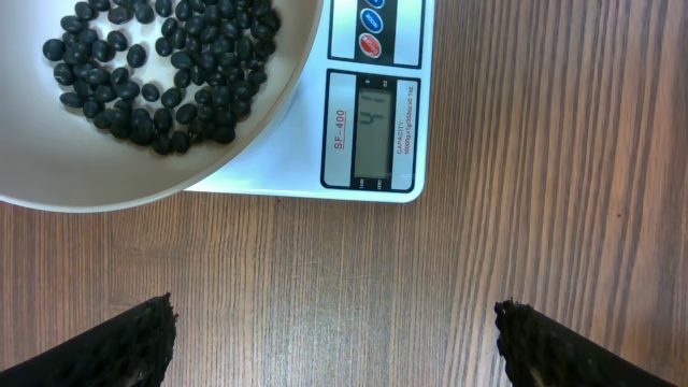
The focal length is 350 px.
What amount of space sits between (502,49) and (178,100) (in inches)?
7.67

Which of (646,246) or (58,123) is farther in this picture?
(646,246)

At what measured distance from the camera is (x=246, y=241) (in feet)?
0.721

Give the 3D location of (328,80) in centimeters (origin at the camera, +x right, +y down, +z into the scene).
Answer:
(-1.0, -6.5, 19.7)

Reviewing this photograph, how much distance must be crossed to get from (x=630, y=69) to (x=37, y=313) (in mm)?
411

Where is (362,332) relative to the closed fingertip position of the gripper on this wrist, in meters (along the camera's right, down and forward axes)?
(0.012, 0.055, 0.129)

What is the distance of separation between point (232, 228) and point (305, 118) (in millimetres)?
83

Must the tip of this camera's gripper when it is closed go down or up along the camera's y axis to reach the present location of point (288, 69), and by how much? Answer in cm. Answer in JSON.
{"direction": "up", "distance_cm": 9.4}

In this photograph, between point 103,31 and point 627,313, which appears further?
point 627,313

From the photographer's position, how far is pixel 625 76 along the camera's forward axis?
0.223 metres

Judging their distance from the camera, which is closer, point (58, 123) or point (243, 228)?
point (58, 123)

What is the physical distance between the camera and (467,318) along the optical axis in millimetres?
226

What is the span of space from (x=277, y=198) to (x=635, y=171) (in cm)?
23.3

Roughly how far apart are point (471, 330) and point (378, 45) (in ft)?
0.614

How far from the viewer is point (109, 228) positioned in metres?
0.217

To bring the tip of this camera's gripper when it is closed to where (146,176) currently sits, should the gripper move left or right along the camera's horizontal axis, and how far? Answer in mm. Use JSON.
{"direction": "left", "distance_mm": 92}

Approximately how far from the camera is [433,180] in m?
0.222

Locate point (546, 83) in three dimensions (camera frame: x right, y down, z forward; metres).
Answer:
(0.129, -0.071, 0.222)

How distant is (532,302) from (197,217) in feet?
0.732

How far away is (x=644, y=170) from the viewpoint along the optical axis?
0.226 metres

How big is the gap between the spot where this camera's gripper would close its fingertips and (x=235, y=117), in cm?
12.1

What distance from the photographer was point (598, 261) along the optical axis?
227mm

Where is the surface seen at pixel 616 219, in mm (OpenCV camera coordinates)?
(178, 17, 227)

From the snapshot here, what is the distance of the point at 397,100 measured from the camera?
0.203 metres

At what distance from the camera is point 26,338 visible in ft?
0.720
